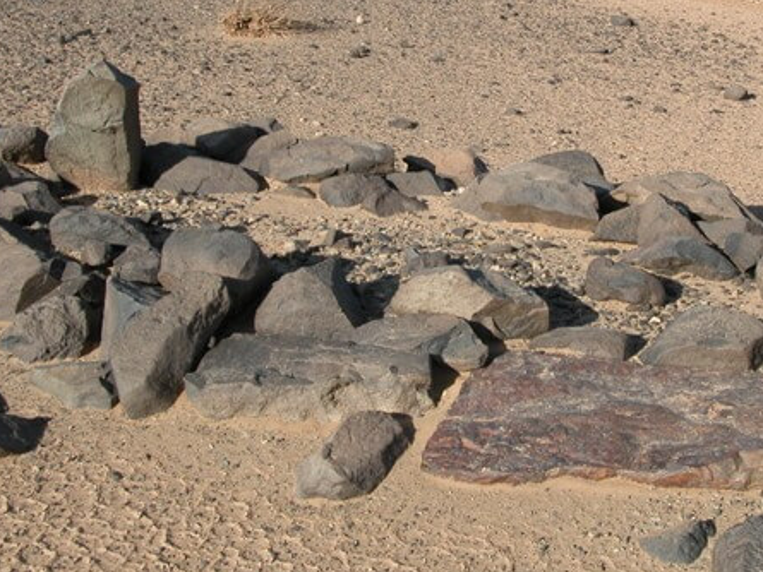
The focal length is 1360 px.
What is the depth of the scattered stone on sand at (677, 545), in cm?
397.9
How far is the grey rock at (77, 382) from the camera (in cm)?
474.2
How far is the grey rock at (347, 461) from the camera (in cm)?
430.1
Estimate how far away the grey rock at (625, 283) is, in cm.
551.6
